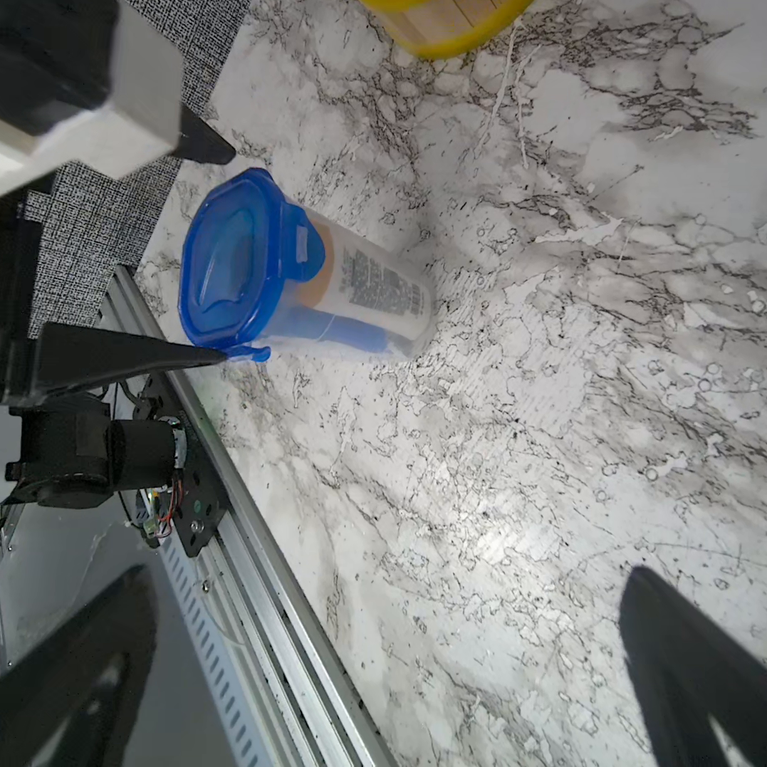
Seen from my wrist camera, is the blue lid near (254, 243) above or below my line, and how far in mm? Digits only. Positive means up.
21
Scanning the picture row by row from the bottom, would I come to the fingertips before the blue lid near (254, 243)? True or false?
true
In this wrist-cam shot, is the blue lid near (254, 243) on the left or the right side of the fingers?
left
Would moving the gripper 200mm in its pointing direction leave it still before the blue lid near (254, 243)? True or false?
false
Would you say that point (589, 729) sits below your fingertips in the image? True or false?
true
